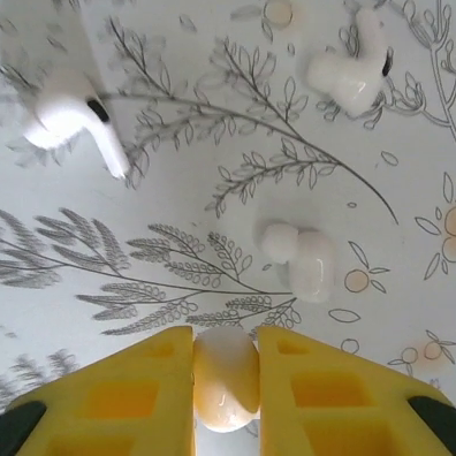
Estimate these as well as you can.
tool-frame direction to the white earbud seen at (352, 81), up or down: Up.
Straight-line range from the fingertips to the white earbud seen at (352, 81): 8.2 centimeters.
